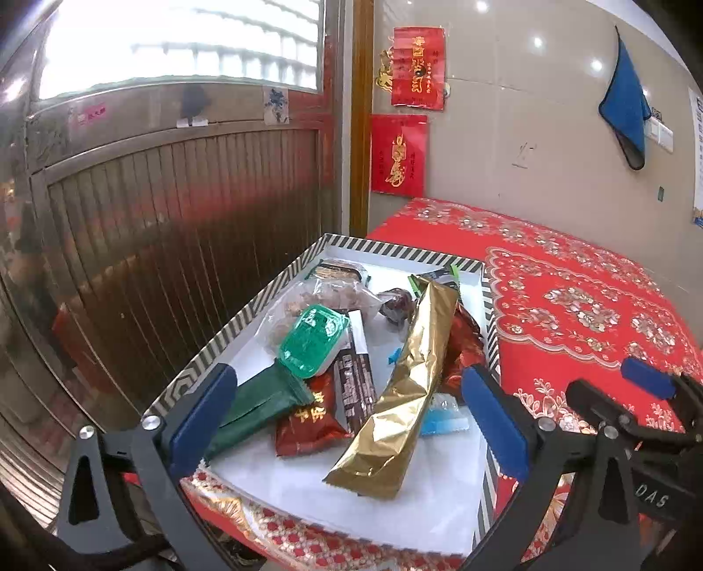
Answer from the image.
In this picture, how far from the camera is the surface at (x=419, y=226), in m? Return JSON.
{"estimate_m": 0.527}
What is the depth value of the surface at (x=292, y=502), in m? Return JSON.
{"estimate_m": 0.125}
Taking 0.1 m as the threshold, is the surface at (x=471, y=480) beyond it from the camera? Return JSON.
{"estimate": true}
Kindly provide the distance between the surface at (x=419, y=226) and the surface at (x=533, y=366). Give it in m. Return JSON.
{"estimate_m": 0.374}
